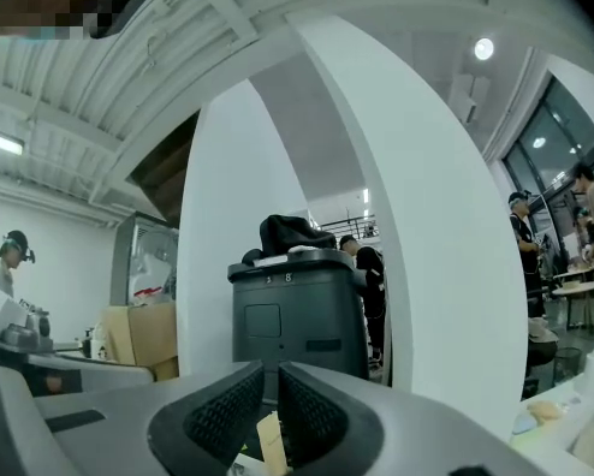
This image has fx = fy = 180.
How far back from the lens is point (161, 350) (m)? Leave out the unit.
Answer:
0.550
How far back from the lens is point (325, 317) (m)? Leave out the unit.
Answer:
0.553
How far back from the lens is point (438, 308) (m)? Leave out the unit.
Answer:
0.211
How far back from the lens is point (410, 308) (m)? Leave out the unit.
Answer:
0.226
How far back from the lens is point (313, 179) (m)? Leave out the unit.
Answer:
5.997
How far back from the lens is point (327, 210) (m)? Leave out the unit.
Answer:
6.749
